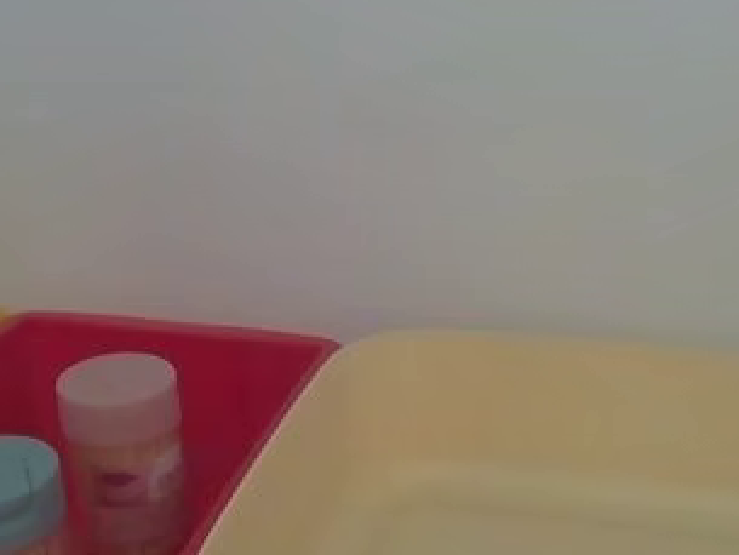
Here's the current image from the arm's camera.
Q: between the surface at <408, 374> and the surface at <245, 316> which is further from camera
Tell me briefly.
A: The surface at <245, 316> is further.
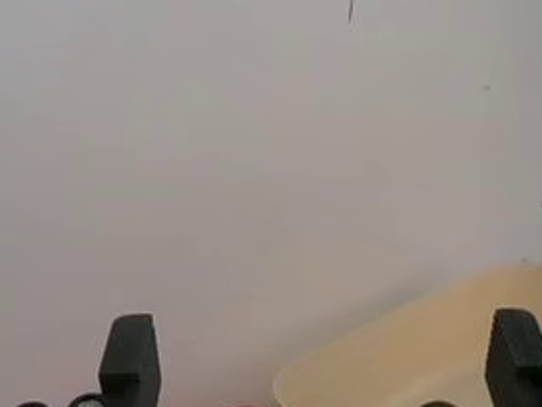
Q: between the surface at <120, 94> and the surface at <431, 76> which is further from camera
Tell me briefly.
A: The surface at <431, 76> is further.
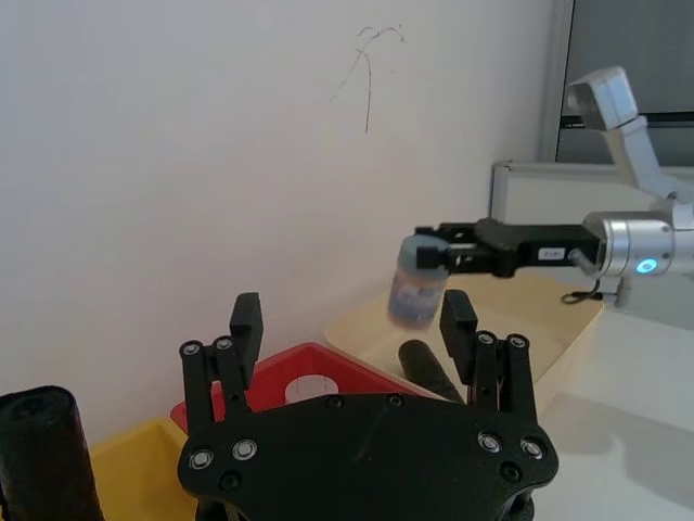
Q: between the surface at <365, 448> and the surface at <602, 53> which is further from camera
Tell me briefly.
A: The surface at <602, 53> is further.
